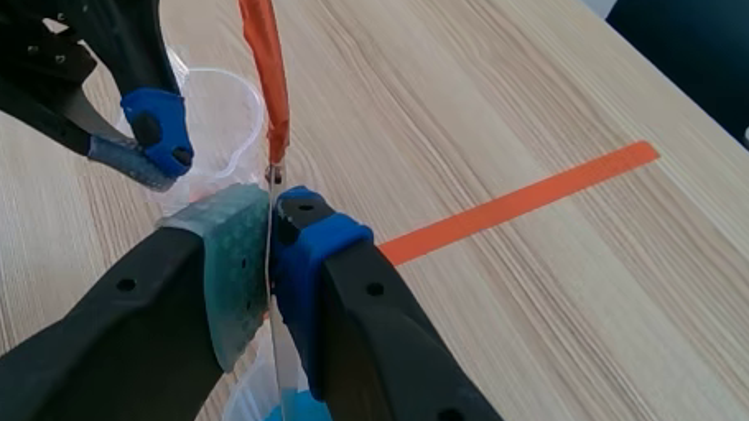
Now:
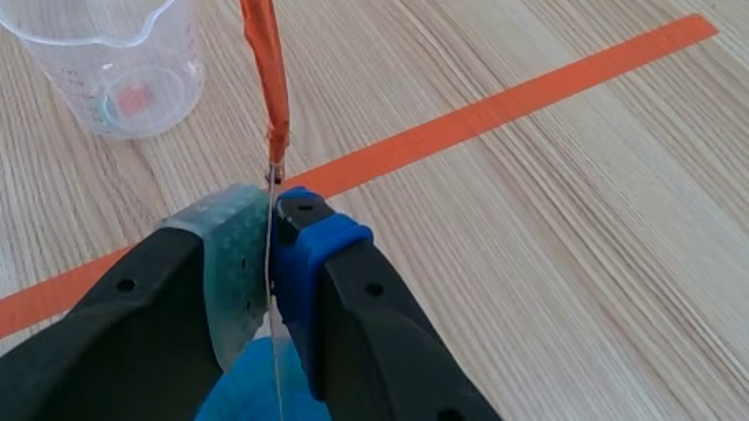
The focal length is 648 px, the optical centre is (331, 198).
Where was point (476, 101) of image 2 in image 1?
[470, 208]
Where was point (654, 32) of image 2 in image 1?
[610, 154]
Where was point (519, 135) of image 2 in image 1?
[501, 236]
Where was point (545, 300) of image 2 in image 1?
[515, 366]
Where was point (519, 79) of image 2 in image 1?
[503, 191]
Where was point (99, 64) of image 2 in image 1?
[195, 185]
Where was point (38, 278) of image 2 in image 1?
hidden
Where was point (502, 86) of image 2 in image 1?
[491, 196]
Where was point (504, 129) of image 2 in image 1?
[490, 231]
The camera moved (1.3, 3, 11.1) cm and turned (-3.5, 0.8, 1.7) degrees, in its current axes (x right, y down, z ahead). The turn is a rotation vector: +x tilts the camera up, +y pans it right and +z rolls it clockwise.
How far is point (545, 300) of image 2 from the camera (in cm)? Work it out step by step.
Same point in image 1: (515, 366)
Lens distortion: small
Corrected for the turn = (515, 366) rotated by (3.5, -0.8, -1.7) degrees = (507, 319)
Disparity in x = 507 - 545 = -38 px
Pixels from centre = 507 - 331 = 176 px
Depth = (focal length × move right - pixels from centre × move ahead) / disparity = (648 × 1.3 - 176 × 11.1) / (-38) = (842.4 - 1953.6) / (-38) = -1111.2 / (-38) = 29.2 cm
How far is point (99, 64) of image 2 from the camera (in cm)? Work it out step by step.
Same point in image 1: (195, 185)
Lens distortion: small
Corrected for the turn = (195, 185) rotated by (3.5, -0.8, -1.7) degrees = (184, 149)
Disparity in x = 184 - 99 = 85 px
Pixels from centre = 184 - 331 = -147 px
Depth = (focal length × move right - pixels from centre × move ahead) / disparity = (648 × 1.3 - (-147) × 11.1) / 85 = (842.4 - (-1631.7)) / 85 = 2474.1 / 85 = 29.1 cm
